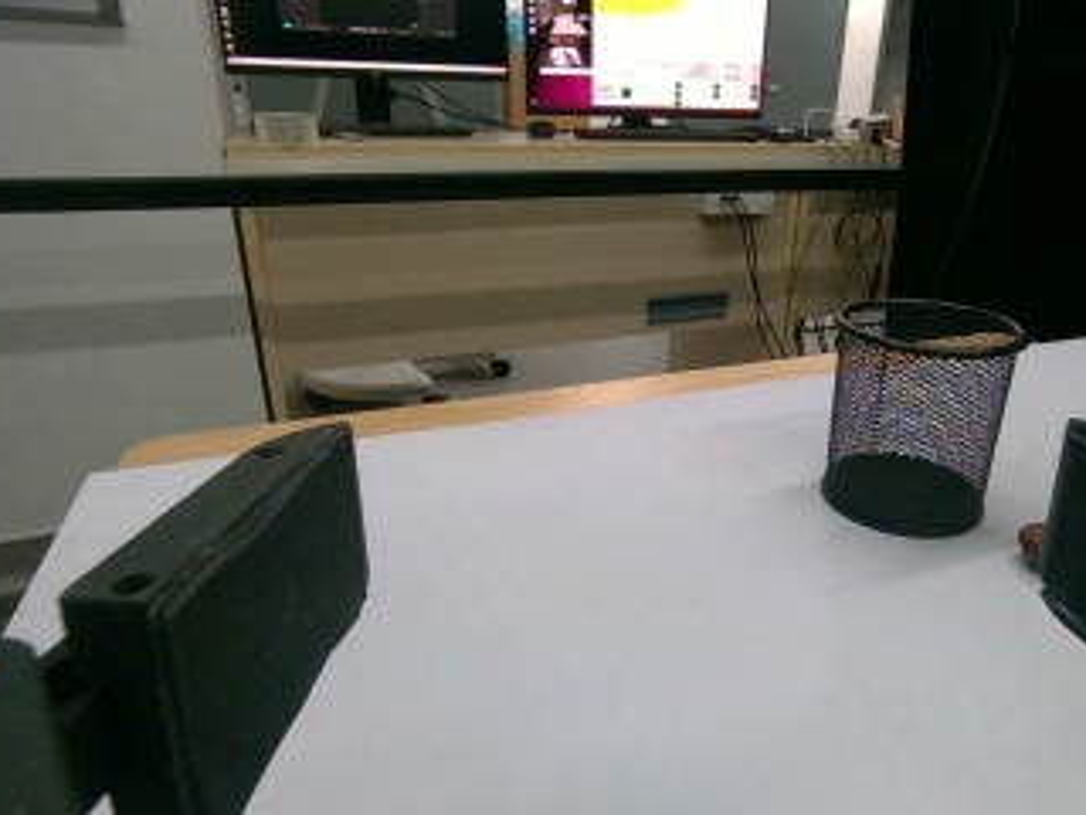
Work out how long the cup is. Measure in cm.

12.5 cm.

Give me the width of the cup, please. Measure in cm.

7.6 cm.

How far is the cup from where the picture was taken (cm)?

34.0 cm.

